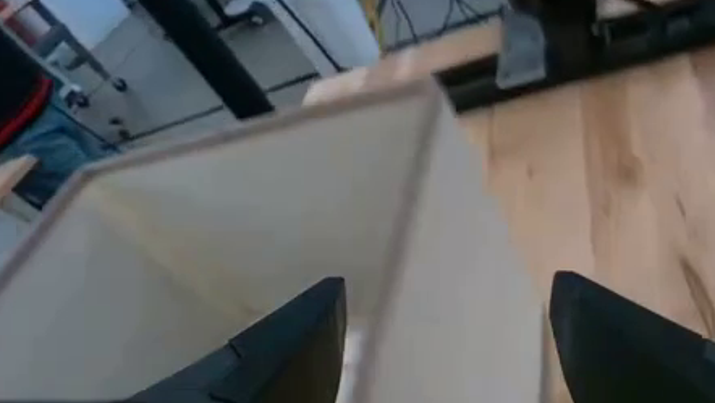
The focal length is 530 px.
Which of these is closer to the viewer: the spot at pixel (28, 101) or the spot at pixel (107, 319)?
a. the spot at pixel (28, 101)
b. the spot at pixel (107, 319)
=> b
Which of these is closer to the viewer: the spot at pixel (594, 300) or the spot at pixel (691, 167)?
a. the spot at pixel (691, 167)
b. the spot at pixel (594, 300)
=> b
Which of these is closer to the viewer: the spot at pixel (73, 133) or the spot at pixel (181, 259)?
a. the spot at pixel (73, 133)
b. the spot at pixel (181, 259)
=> b
